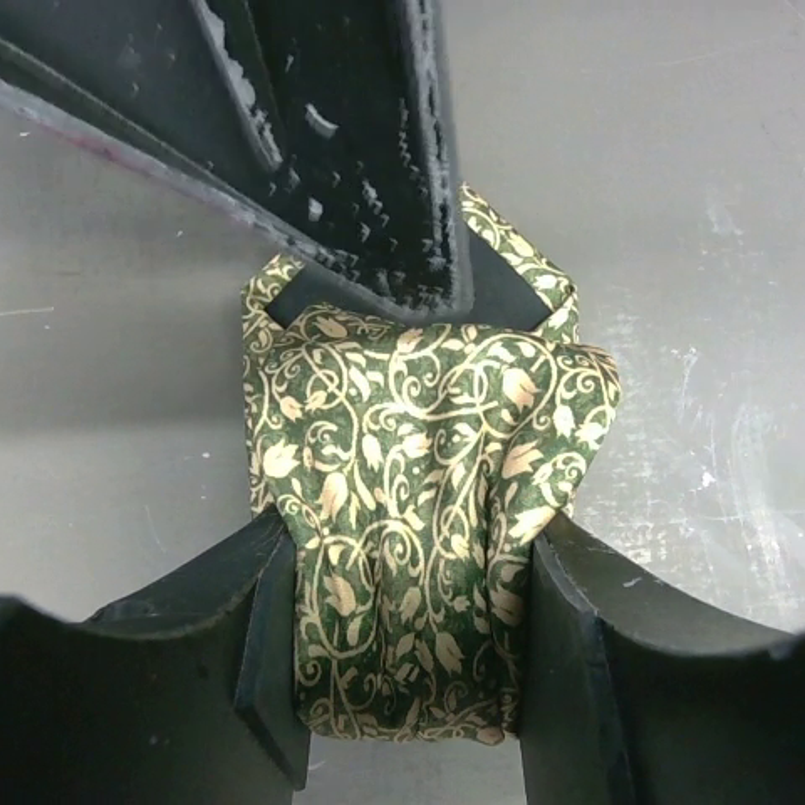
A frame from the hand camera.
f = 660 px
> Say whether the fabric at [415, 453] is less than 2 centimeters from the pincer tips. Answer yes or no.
no
